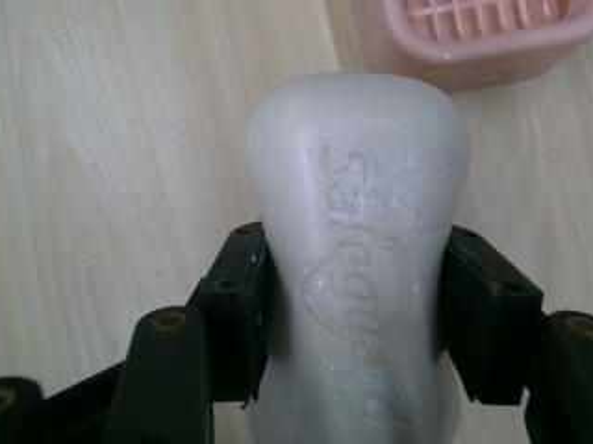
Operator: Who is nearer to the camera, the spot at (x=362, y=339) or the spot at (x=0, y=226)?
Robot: spot at (x=362, y=339)
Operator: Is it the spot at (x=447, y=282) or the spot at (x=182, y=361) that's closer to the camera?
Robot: spot at (x=182, y=361)
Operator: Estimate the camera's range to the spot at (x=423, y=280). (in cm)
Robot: 6.9
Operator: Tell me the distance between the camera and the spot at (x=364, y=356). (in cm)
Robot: 6.6
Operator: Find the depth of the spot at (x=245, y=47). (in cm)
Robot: 16.6
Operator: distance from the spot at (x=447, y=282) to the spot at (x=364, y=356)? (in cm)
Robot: 2.5
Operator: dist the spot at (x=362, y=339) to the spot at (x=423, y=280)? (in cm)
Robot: 1.5
